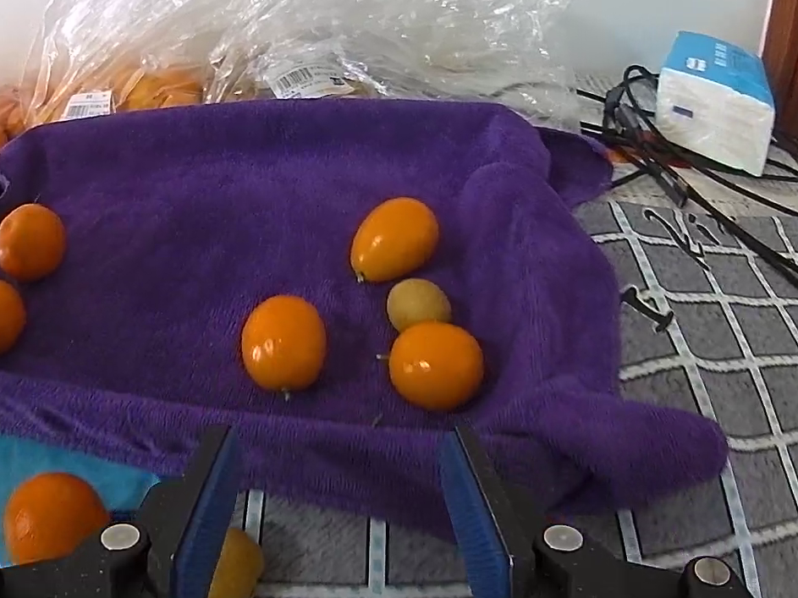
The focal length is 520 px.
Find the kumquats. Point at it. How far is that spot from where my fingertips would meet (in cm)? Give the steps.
Where the fingertips would meet: at (345, 449), depth ≈ 12.9 cm
Kumquats: at (283, 343), depth ≈ 18.2 cm
Ahead = object depth - fingertip depth = 18.2 - 12.9 = 5.3 cm
Right of the fingertips ≈ -2.1 cm
Down from the fingertips ≈ -2.3 cm
Distance = sqrt(ahead^2 + right^2 + down^2) = sqrt(5.3^2 + (-2.1)^2 + (-2.3)^2) = 6.1 cm
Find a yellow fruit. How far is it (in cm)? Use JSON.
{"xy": [233, 567], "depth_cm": 14.0}
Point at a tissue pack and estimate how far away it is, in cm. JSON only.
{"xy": [717, 102], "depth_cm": 26.1}
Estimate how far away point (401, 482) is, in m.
0.15
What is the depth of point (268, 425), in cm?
15.0
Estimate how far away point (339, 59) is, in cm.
31.2
